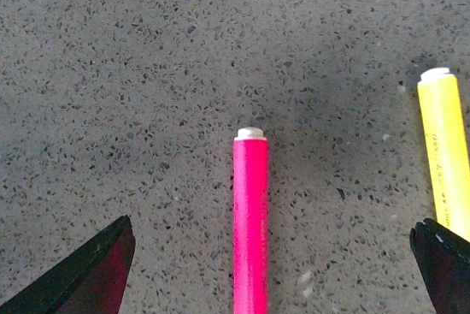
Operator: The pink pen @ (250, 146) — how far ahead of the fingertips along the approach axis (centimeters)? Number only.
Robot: 5.4
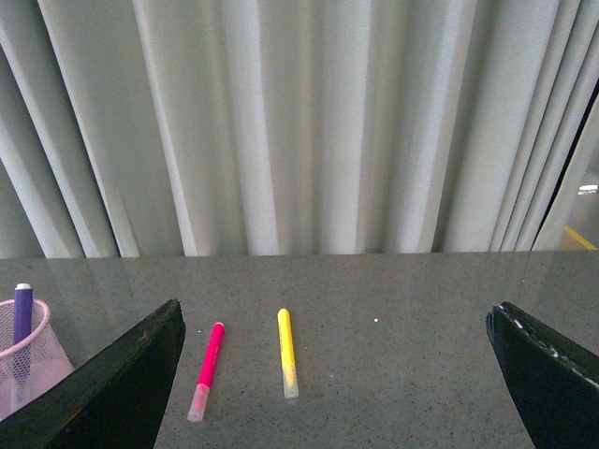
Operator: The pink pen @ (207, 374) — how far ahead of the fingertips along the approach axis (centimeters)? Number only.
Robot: 20.5
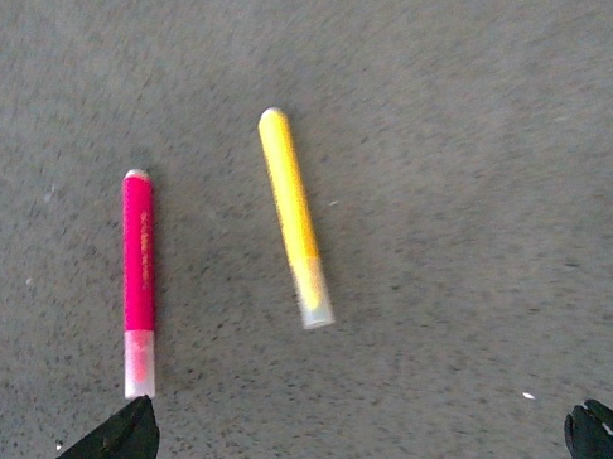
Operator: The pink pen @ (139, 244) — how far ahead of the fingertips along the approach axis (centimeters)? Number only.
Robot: 19.8
